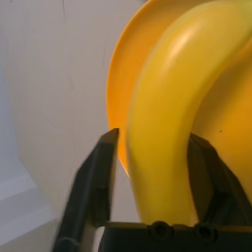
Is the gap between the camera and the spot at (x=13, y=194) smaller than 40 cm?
no

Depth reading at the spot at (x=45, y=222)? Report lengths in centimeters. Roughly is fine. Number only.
70

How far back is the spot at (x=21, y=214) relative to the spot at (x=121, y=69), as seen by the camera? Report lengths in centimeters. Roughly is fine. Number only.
49

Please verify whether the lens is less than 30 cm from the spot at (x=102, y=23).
yes

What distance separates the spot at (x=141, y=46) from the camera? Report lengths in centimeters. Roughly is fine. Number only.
18

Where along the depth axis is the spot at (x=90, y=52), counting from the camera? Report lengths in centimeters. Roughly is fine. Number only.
26

